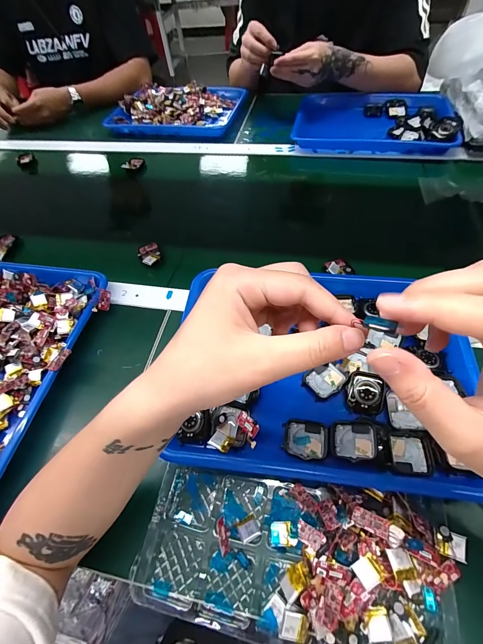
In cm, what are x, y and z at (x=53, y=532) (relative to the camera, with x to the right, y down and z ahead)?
(-13.1, 14.7, 21.4)

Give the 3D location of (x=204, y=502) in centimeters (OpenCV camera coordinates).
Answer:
(-3.6, 17.8, 30.2)

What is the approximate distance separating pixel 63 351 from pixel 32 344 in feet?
0.173

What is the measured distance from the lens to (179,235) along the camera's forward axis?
2.863 ft

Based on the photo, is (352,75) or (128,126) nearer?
(352,75)

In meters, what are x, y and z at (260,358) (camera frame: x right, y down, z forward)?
(0.009, 0.017, 0.143)

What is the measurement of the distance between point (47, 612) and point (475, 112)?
0.880m

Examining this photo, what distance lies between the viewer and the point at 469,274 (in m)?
0.130

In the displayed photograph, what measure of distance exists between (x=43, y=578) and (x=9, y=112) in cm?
109.0

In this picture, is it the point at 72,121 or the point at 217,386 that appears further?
the point at 72,121

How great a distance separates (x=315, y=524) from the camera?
283mm

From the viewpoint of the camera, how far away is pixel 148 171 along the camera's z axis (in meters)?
0.722

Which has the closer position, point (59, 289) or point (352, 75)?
point (59, 289)

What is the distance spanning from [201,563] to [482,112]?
80.4 centimetres

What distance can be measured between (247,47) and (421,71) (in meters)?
0.417

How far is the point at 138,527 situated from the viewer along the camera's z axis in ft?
1.011

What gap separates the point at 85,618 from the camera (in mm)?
655

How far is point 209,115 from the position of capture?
792 mm

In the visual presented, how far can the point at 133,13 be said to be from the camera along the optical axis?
942 mm

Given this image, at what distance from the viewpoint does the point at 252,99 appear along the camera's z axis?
0.845 m

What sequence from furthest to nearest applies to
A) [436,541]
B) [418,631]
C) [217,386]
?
[436,541] → [418,631] → [217,386]

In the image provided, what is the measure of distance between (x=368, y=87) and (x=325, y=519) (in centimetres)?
88.9

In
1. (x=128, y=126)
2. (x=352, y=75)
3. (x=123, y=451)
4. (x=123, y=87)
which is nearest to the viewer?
(x=123, y=451)
